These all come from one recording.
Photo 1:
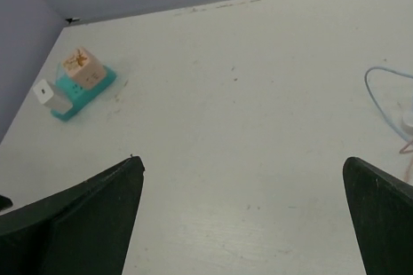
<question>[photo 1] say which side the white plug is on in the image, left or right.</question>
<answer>left</answer>
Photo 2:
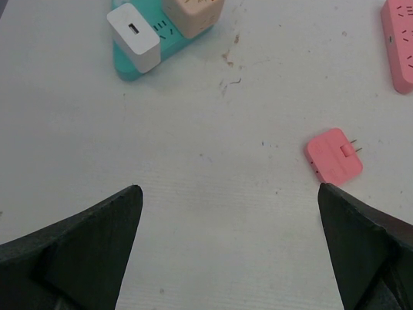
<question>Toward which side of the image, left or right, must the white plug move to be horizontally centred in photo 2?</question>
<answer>right</answer>
